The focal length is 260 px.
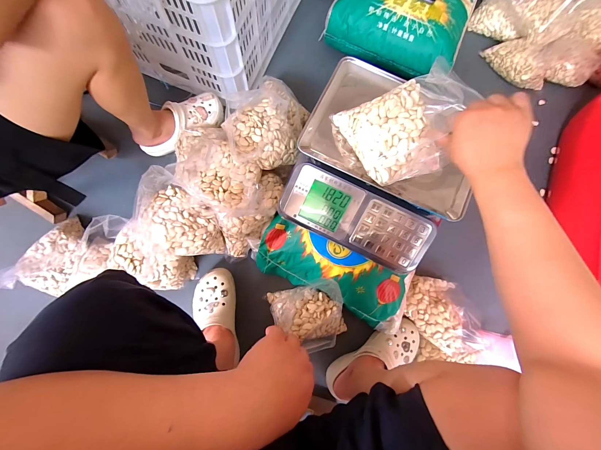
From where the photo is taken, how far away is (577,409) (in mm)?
190

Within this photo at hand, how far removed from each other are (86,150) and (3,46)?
29.9cm

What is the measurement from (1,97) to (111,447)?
49.5 cm

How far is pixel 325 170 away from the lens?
521 millimetres

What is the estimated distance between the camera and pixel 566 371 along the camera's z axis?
8.19 inches

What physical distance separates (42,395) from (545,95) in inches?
51.32

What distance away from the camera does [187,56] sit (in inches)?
25.50

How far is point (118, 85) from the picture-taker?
431mm

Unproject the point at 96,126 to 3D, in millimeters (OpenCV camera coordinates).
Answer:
(-533, -257, 677)

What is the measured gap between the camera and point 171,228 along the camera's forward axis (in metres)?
0.583

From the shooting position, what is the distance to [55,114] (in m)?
0.440

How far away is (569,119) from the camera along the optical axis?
835mm

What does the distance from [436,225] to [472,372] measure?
29.5 cm

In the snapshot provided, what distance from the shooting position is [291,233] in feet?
1.966

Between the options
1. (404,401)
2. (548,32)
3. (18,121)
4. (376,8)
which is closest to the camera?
(404,401)

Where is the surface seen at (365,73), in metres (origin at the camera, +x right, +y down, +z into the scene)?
(0.132, -0.308, 0.526)

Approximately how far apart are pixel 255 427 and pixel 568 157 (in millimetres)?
1014

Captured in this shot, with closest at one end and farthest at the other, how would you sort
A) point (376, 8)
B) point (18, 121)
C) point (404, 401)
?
point (404, 401)
point (18, 121)
point (376, 8)

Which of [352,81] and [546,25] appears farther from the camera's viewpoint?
[546,25]

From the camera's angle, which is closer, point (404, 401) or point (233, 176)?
point (404, 401)

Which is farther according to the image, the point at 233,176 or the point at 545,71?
the point at 545,71

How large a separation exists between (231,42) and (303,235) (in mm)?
462

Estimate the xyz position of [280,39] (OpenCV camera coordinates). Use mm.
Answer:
(-63, -598, 832)
